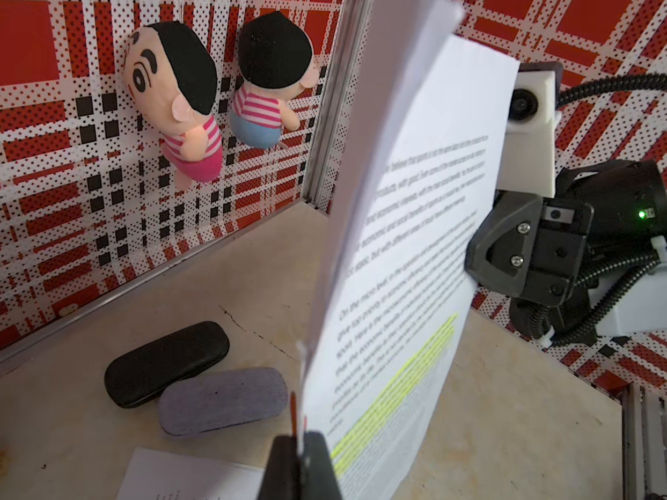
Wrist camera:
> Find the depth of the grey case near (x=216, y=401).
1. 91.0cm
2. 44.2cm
2. 44.2cm
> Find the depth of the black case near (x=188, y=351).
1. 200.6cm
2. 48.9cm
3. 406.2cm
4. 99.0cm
2. 48.9cm
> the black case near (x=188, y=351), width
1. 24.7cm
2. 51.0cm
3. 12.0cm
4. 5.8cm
4. 5.8cm
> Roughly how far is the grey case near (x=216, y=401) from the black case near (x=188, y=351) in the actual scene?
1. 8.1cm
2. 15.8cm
1. 8.1cm
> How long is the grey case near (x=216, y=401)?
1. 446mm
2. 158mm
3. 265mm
2. 158mm
